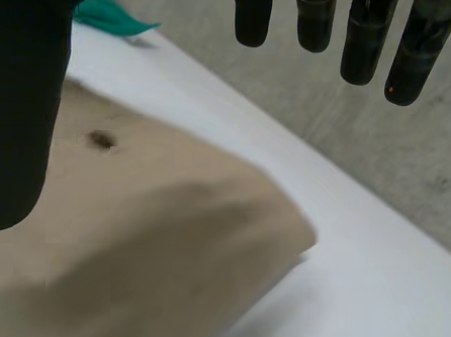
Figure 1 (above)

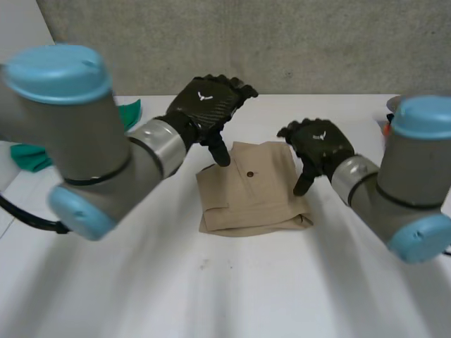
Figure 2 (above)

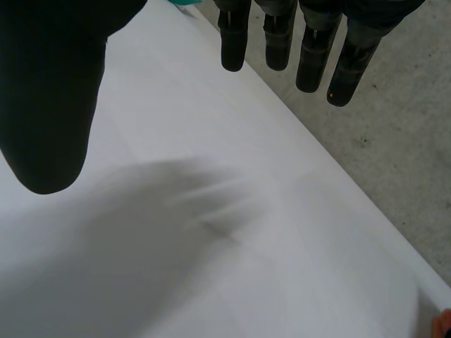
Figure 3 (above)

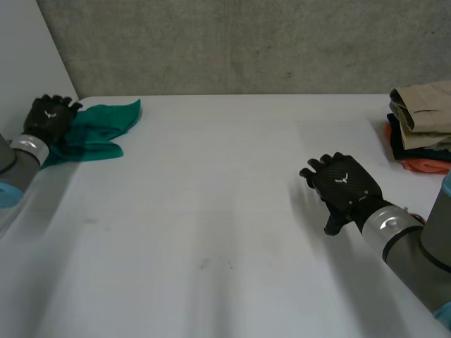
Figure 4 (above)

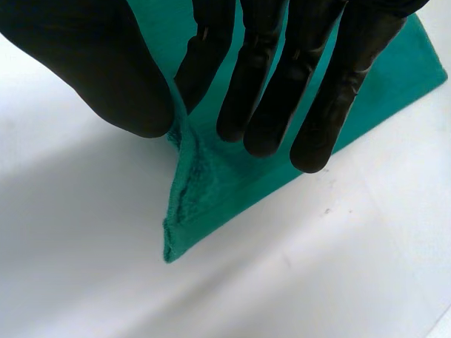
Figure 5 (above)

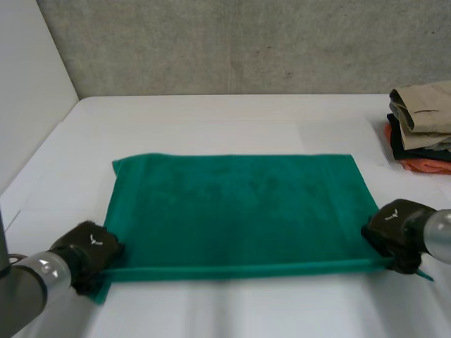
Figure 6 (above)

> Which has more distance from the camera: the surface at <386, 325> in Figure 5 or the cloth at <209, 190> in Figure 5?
the surface at <386, 325> in Figure 5
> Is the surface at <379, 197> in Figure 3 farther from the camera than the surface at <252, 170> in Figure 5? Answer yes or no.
yes
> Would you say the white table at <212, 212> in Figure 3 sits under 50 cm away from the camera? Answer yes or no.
yes
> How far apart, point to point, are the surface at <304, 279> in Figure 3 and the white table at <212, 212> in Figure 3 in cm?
approx. 10.9 cm
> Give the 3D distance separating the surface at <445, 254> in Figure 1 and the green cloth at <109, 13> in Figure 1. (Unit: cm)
approx. 61.0 cm
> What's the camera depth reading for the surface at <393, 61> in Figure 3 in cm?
approx. 57.3 cm
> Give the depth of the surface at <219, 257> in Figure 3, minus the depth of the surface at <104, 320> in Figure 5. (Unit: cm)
3.5 cm
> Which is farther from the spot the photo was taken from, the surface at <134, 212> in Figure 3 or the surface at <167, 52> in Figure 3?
the surface at <167, 52> in Figure 3
